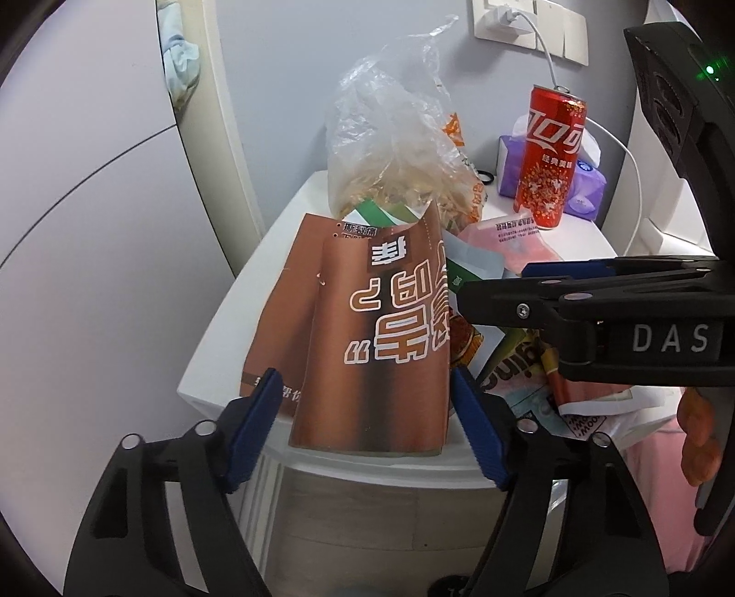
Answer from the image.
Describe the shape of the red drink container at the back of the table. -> It is a tall, slim cylinder.
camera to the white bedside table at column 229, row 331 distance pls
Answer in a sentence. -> I'd say 18.4 centimeters.
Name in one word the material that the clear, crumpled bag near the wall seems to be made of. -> Plastic
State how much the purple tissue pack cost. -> I can't tell from the photo how much the purple tissue pack cost.
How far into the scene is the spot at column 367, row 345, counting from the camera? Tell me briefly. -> Approximately 15.0 centimeters.
